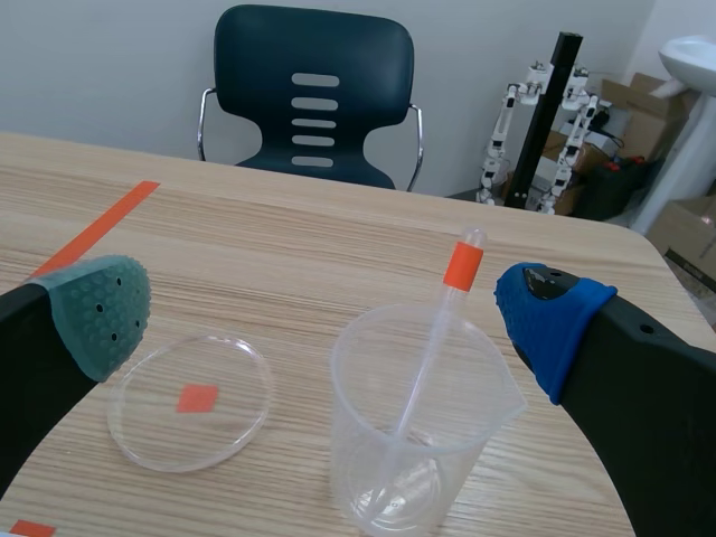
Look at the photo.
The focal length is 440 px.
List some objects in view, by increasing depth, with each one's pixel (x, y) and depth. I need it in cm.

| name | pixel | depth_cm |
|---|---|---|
| clear petri dish | [191, 404] | 26.1 |
| dark blue chair | [314, 84] | 103.6 |
| cardboard box | [684, 233] | 157.1 |
| white pedestal sink | [689, 172] | 168.2 |
| cardboard box | [653, 125] | 176.3 |
| cardboard box | [590, 157] | 178.8 |

